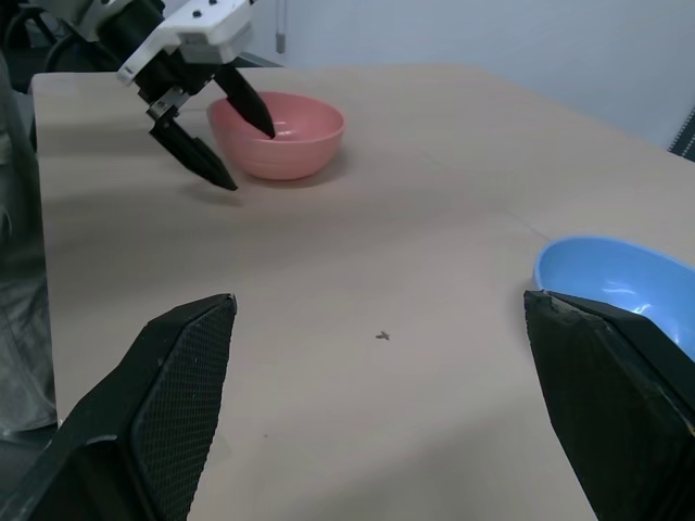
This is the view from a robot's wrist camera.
(1) Compared with the spot at pixel 361,181, is the spot at pixel 173,403 closer to the camera? (yes/no)
Solution: yes
(2) Guess how far the spot at pixel 187,377 is from the lens. [centimetres]
Solution: Somewhere near 7.3 cm.
(3) Compare the spot at pixel 441,178 with the spot at pixel 175,389: which one is closer to the camera?
Solution: The spot at pixel 175,389 is closer to the camera.
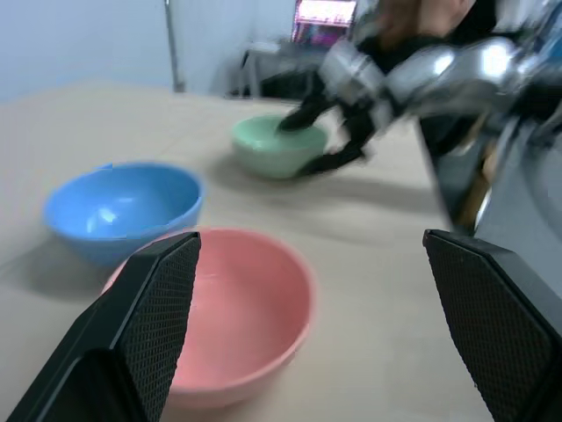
(4) Compared with the spot at pixel 348,56, is the spot at pixel 29,294 closer to the camera? (yes/no)
Solution: yes
(5) Guess how far the spot at pixel 275,205 is from the lens. [centimetres]
Solution: Somewhere near 40.8 cm.
(6) Compare the spot at pixel 148,258 with the spot at pixel 95,197: which one is closer to the camera?
Solution: The spot at pixel 148,258 is closer to the camera.
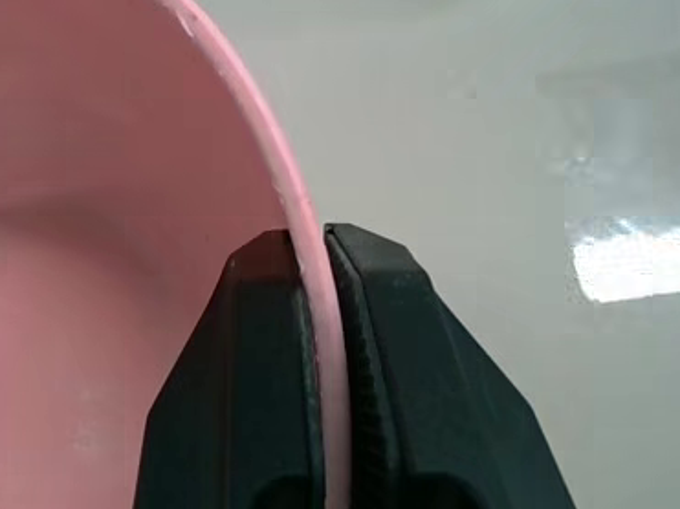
(7) Compared with the spot at pixel 523,165, is the spot at pixel 70,301 closer to the camera? (yes/no)
Solution: yes
(8) Guess how far the spot at pixel 8,301 is from the lens. [centimetres]
Solution: Somewhere near 12.6 cm.
(9) Compare the spot at pixel 239,356 with the spot at pixel 19,352: which one is closer to the camera?
Solution: The spot at pixel 239,356 is closer to the camera.
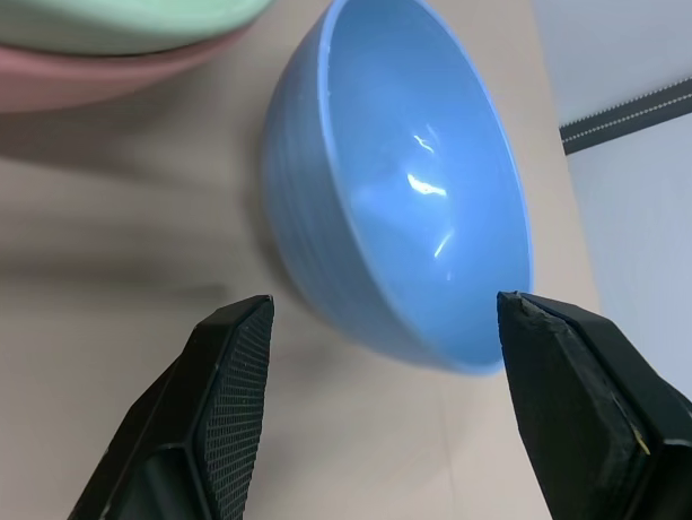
(10) Compared with the spot at pixel 169,53, is the spot at pixel 436,431 closer to the camera? (yes/no)
Solution: no
(11) Guess how far the spot at pixel 263,325 is from the lens. [centimetres]
Solution: Somewhere near 9.6 cm.
(12) Compare the spot at pixel 562,351 with the spot at pixel 263,296: which one is closer to the camera?
Solution: The spot at pixel 562,351 is closer to the camera.
